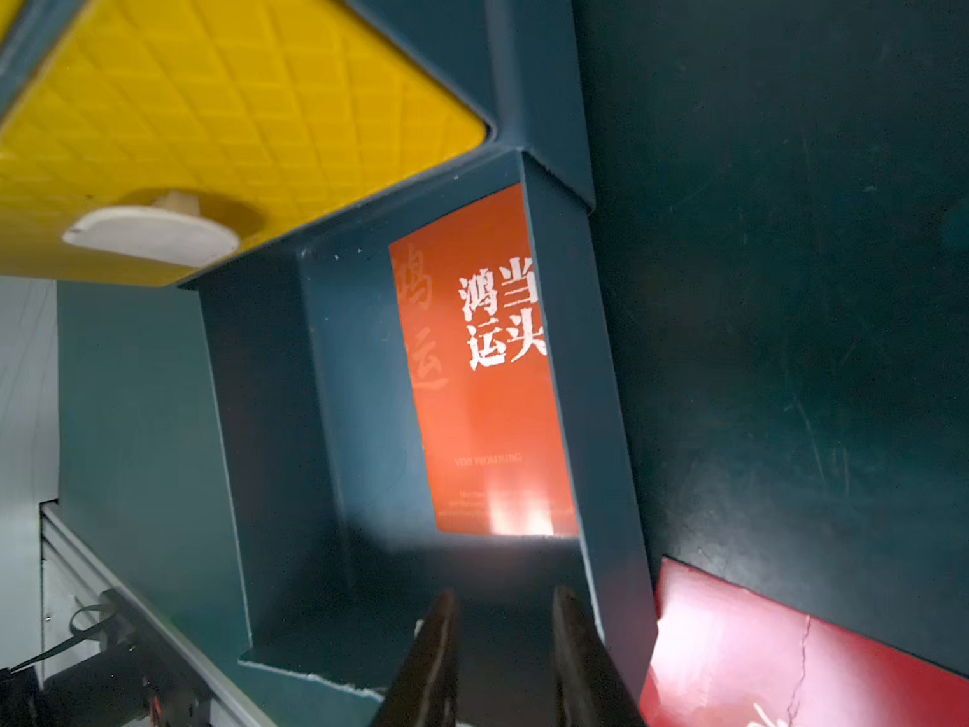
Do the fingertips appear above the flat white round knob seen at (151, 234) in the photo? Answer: No.
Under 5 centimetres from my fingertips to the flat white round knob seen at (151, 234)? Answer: No.
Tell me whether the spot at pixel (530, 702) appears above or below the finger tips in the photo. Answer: Below.
